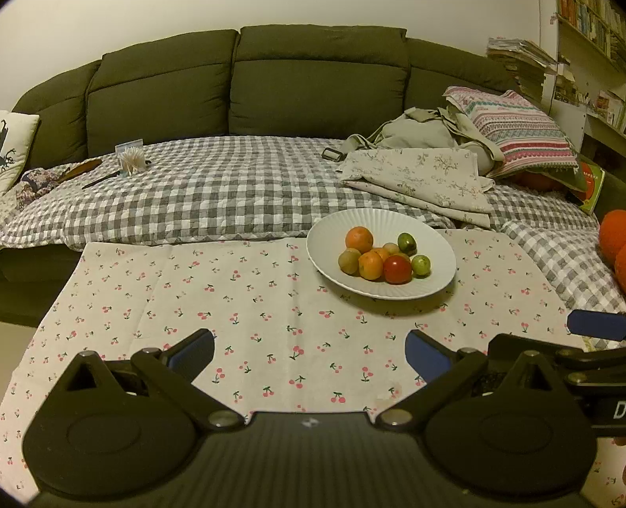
Q1. What depth does the camera see the surface at column 248, row 298 at in cm? Number only.
A1. 36

Q2. Does the surface at column 243, row 238 appear closer to the camera than the surface at column 278, row 389 in this picture?
A2. No.

Q3. What's the depth of the surface at column 186, row 146 in this frame in cm? Number only.
A3. 75

